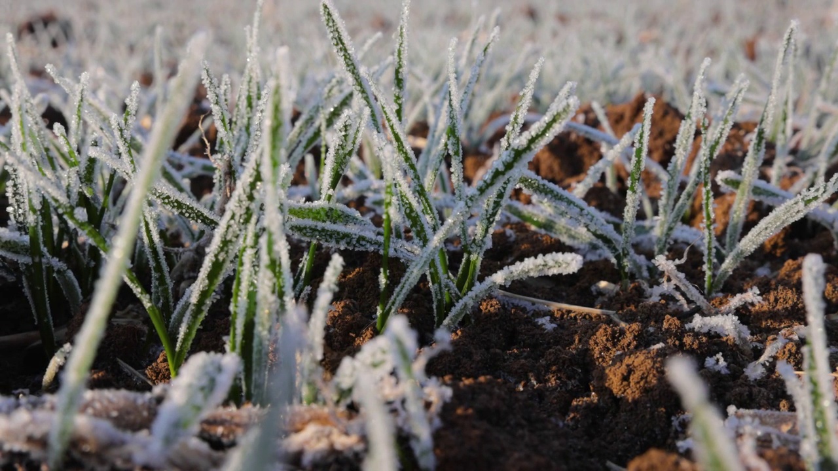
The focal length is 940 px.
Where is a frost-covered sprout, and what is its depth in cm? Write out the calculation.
Location: (123, 256)
Edges: (53, 467), (200, 34)
Span in the image = √((200 − 53)² + (467 − 34)²) = 457 px
True span ≈ 8.5 cm
Distance = focal length × true span ÷ span in the image = 940 × 8.5 ÷ 457 = 17.5 cm
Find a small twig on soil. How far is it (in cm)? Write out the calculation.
Location: (566, 306)
Edges: (497, 291), (627, 324)
Span in the image = √((627 − 497)² + (324 − 291)²) = 134 px
True span ≈ 3.9 cm
Distance = focal length × true span ÷ span in the image = 940 × 3.9 ÷ 134 = 27.4 cm
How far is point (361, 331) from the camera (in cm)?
26.0
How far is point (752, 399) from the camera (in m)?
0.240
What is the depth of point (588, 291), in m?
0.307
